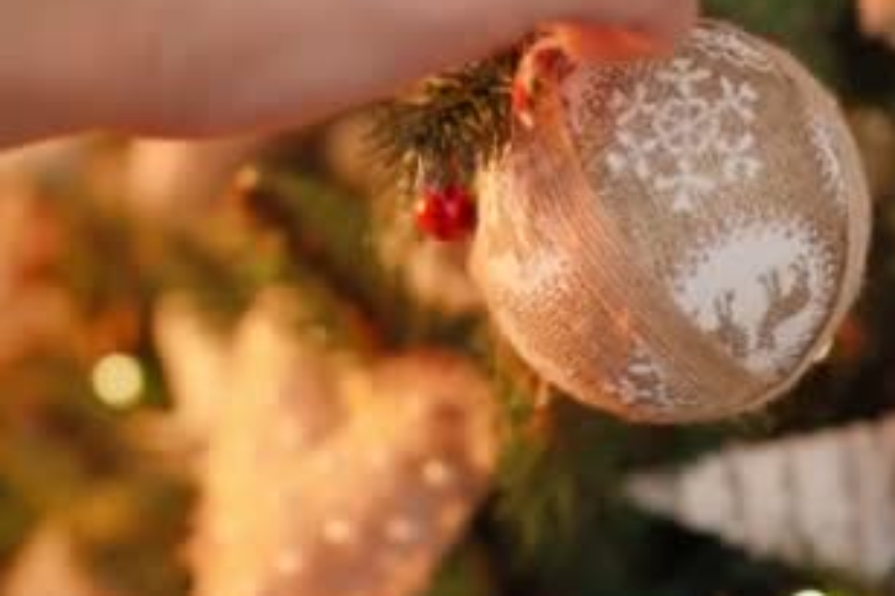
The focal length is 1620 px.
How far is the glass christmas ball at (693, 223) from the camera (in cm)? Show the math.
Endpoints: (475, 223), (872, 223)
True size: about 9.2 cm
Size in the image = 872 - 475 = 397 px
Depth = focal length * true size / size in the image = 1620 * 9.2 / 397 = 37.5 cm
